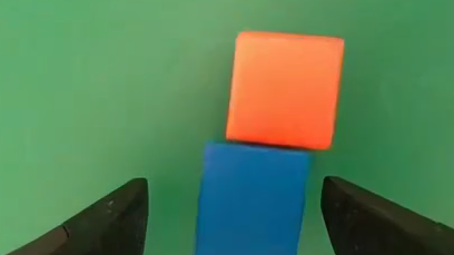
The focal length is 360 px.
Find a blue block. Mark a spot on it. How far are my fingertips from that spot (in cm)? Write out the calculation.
Where the fingertips would meet: at (233, 198), depth ≈ 11.0 cm
Blue block: at (255, 177), depth ≈ 10.6 cm
Forward = object depth - fingertip depth = 10.6 - 11.0 = -0.4 cm
Right of the fingertips ≈ 0.6 cm
Down from the fingertips ≈ -0.7 cm
Straight-line distance = sqrt(forward^2 + right^2 + down^2) = sqrt((-0.4)^2 + 0.6^2 + (-0.7)^2) = 1.0 cm
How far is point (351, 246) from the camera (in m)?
0.088
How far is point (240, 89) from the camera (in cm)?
9.7
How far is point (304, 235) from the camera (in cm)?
11.7
